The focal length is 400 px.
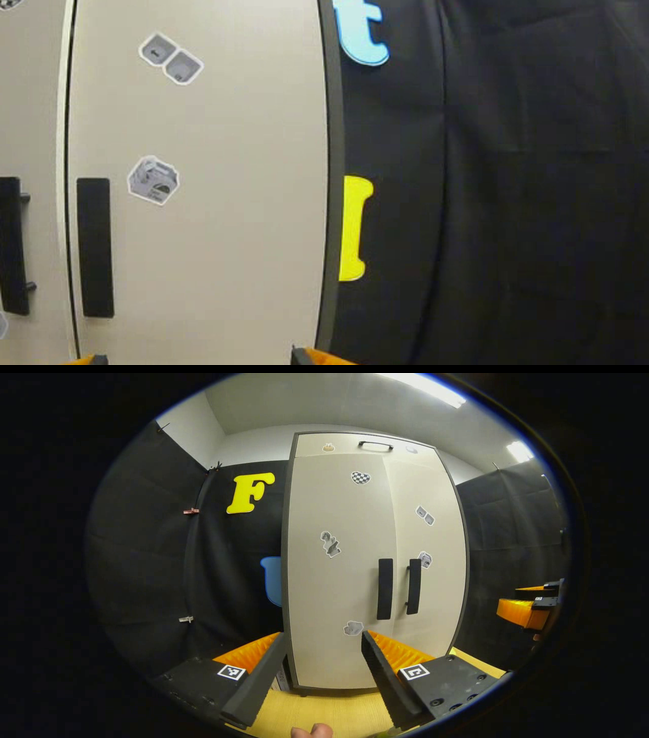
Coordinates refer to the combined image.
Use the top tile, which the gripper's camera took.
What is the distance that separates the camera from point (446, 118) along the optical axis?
1.24 meters

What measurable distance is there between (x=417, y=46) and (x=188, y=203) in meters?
1.11

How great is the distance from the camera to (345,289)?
1.09 metres

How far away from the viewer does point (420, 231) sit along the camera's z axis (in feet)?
3.94

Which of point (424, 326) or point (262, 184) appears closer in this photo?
point (262, 184)

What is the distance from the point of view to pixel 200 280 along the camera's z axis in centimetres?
34.6

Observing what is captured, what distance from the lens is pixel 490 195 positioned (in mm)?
1077

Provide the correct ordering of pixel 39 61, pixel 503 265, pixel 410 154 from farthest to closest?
pixel 410 154, pixel 503 265, pixel 39 61

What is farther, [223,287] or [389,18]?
[389,18]

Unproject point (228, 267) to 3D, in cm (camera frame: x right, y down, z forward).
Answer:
(-8.7, 9.2, 35.3)

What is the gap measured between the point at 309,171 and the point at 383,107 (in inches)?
32.57

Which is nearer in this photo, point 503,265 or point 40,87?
point 40,87

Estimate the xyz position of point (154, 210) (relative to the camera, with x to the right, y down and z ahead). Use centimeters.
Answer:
(-15.3, 3.0, 33.0)

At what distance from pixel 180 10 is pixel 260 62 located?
0.10m

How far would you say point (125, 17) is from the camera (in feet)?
1.03

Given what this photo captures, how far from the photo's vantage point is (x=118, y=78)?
1.030 feet

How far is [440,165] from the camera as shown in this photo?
4.054ft

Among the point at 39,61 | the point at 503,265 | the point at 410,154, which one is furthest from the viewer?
the point at 410,154

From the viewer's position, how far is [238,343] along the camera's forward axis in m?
0.36

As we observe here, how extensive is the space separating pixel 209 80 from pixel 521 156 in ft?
3.02

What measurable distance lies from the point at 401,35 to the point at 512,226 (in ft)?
2.38

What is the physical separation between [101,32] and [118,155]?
0.14m

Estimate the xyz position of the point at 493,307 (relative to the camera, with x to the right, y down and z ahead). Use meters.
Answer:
(0.515, 0.383, 1.011)
